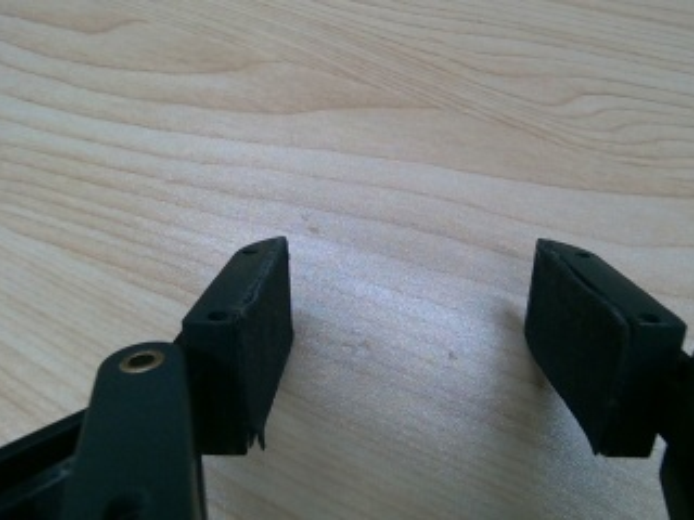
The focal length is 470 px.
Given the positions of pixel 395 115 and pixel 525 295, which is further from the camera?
pixel 395 115

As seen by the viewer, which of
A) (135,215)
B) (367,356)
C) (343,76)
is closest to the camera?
(367,356)

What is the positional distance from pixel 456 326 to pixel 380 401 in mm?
24

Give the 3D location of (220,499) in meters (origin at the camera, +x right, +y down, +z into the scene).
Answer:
(-0.025, 0.047, 0.092)

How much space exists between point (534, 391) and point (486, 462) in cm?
1.9

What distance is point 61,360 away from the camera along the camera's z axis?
0.108 metres

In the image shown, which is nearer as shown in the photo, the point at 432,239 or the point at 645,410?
the point at 645,410

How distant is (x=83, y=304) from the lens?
4.49 inches

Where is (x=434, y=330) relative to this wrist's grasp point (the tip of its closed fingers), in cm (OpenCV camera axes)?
(0.5, 0.8, -0.5)

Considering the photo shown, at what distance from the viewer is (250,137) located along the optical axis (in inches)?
5.42

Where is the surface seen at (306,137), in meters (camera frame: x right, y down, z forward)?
(-0.011, -0.035, 0.137)

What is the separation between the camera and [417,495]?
0.091 meters

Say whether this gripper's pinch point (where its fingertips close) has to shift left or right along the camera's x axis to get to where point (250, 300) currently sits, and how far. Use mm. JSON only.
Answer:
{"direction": "left", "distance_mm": 29}

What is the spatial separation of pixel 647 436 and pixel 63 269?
0.418 feet

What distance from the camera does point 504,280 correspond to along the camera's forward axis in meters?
0.112

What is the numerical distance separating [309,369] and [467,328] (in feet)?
0.121

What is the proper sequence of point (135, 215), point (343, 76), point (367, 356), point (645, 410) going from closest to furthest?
point (645, 410) → point (367, 356) → point (135, 215) → point (343, 76)

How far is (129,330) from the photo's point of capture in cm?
11.0

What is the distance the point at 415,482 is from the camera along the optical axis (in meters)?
0.092

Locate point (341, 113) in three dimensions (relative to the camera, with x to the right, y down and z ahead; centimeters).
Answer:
(-0.1, -4.4, 14.1)

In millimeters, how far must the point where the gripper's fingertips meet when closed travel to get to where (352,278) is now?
14

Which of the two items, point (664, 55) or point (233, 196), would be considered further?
point (664, 55)

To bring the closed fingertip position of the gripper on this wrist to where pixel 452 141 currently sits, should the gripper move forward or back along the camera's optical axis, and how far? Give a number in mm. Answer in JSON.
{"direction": "forward", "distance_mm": 22}

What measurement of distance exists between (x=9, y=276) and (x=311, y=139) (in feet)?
0.275

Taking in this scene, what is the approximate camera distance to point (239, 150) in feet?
0.444

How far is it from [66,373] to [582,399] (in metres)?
0.105

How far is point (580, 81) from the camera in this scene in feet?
0.474
